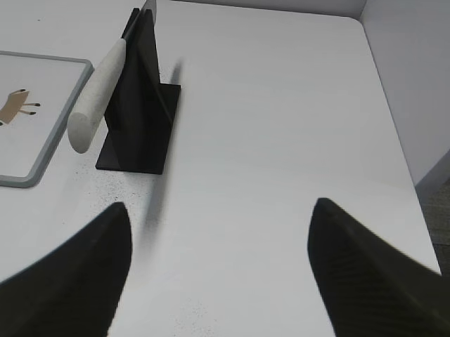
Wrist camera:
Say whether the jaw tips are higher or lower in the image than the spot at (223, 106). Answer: lower
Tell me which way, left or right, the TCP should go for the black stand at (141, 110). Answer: left
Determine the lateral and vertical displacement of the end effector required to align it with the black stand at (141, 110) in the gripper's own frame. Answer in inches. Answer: 3.5 to the left; 1.8 down
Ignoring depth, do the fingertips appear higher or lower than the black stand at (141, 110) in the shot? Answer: lower
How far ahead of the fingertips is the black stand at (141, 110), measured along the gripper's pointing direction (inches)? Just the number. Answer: 11.3
